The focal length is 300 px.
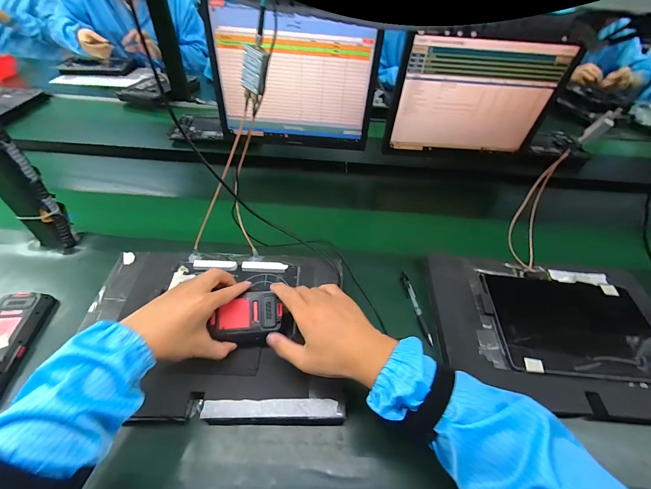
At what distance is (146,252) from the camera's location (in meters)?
0.534

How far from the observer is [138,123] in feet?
3.309

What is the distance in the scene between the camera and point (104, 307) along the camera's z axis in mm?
464

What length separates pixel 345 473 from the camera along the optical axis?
0.364m

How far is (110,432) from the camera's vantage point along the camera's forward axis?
282 mm

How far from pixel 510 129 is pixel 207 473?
2.925 ft

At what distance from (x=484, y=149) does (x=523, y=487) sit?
73.1cm

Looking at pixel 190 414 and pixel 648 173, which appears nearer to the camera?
pixel 190 414

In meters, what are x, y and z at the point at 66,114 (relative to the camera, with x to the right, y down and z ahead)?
(-0.848, -0.425, 0.987)

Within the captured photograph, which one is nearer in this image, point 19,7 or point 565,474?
point 565,474

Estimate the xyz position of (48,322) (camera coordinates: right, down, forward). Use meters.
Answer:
(-0.431, 0.121, 0.468)

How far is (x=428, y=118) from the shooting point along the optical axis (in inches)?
27.80

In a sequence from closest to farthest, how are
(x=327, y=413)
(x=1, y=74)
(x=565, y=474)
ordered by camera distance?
(x=565, y=474)
(x=327, y=413)
(x=1, y=74)

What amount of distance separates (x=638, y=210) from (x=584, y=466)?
54.7 centimetres

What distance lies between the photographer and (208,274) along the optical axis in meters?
0.406

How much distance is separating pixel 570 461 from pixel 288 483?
289 mm

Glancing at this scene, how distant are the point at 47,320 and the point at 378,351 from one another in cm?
51.0

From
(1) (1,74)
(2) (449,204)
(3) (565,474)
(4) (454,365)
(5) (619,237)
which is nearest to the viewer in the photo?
(3) (565,474)

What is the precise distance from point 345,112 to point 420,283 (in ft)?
1.436

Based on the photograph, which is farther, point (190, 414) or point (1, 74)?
point (1, 74)

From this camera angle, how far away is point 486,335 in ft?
1.563

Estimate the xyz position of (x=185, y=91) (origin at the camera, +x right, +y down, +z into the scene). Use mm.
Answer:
(-458, -499, 985)

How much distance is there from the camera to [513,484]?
0.258 meters
